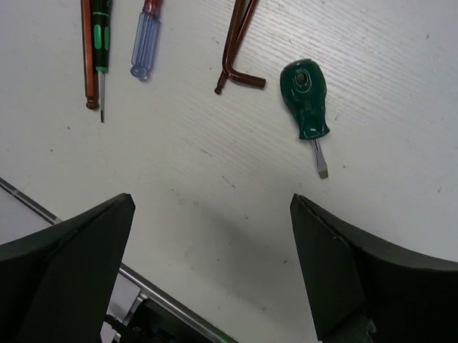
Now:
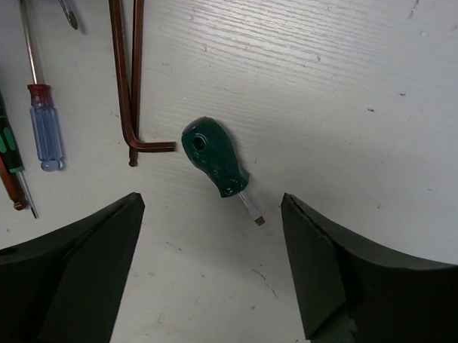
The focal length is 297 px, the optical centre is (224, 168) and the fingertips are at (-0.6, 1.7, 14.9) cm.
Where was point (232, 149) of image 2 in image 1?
[325, 95]
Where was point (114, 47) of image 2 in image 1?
out of view
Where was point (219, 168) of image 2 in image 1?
[310, 108]
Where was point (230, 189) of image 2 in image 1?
[315, 130]
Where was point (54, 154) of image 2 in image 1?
[145, 63]
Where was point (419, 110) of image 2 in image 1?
out of view
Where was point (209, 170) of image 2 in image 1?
[298, 110]
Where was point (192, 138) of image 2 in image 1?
[296, 72]
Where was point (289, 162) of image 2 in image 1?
[367, 126]
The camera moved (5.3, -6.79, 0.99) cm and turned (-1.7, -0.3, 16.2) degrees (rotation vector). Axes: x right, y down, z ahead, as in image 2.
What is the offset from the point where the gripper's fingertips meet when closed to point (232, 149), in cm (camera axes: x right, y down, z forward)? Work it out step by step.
In image 1: (325, 95)
Lens distortion: small
With the camera's turn undone = (325, 95) rotated by (1.7, 0.3, -16.2) degrees = (302, 60)
Disparity in y = 60 - 149 = -89 px
Pixels from centre = 60 - 168 = -108 px
Depth = (focal length × move down - pixels from centre × move ahead) / disparity = (297 × (-6.79) - (-108) × 0.99) / (-89) = (-2016.63 - (-106.92)) / (-89) = -1909.71 / (-89) = 21.5 cm
Right of the camera = (x - centre x) × depth / focal length = (232 - 224) × 21.5 / 297 = 0.6 cm
Down from the camera = (y - centre y) × depth / focal length = (149 - 168) × 21.5 / 297 = -1.4 cm
From the fingertips = (right, down, depth) - fingertips = (0.6, -1.4, 21.5) - (-0.6, 1.7, 14.9) = (1.2, -3.1, 6.6) cm
Between the fingers? no
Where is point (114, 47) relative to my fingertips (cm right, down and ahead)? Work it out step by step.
In image 1: out of view, so can't triangulate
Depth ≈ 22.0 cm
Right of the camera ≈ -8.3 cm
Down from the camera ≈ -9.0 cm
From the fingertips = (right, down, depth) - fingertips = (-8.3, -9.0, 22.0) - (-0.6, 1.7, 14.9) = (-7.7, -10.7, 7.1) cm
Between the fingers? no
